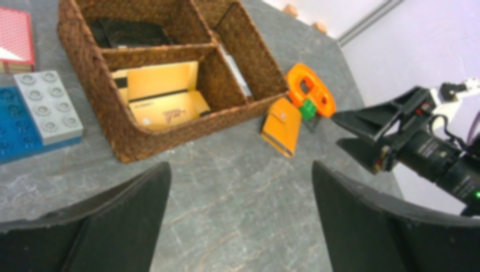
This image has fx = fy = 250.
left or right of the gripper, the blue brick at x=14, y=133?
Left
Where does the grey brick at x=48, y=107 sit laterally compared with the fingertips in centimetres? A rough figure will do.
Left by 17 cm
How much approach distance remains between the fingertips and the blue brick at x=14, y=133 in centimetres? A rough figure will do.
6 cm
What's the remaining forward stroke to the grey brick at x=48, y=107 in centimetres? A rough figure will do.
8 cm
